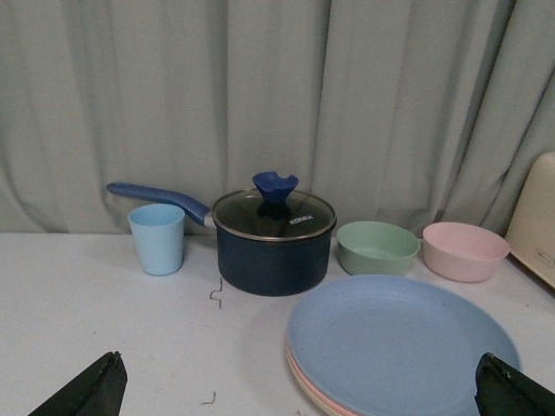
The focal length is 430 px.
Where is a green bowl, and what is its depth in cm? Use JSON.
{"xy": [374, 247], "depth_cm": 67.8}
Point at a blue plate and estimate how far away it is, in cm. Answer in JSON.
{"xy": [393, 346], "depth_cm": 47.4}
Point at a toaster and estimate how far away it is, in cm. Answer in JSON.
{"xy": [551, 237], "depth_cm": 59.0}
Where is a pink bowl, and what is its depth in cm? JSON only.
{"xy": [455, 240], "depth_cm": 67.9}
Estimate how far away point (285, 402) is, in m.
0.420
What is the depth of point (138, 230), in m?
0.565
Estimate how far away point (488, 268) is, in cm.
60.2
